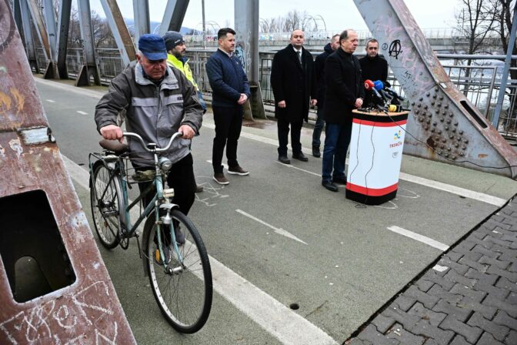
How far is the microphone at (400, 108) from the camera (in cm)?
467.2
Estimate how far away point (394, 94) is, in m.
4.92
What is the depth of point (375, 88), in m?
4.77
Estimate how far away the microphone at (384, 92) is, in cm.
477.5
